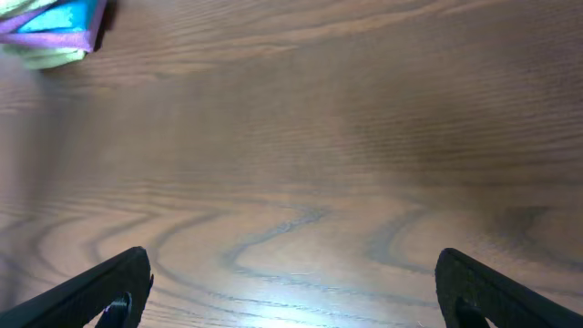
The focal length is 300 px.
point (567, 242) distance from viewpoint: 194 millimeters
closer one (point (339, 130), point (436, 250)): Point (436, 250)
point (174, 160) vs point (357, 199) depth delta: 87 millimeters
point (516, 117) z distance from camera: 225 millimeters
point (339, 130) ↔ point (516, 117) distance: 138 millimeters
point (312, 161) distance from lens: 278 millimeters
spatial distance point (436, 250) to point (567, 242): 80 millimeters
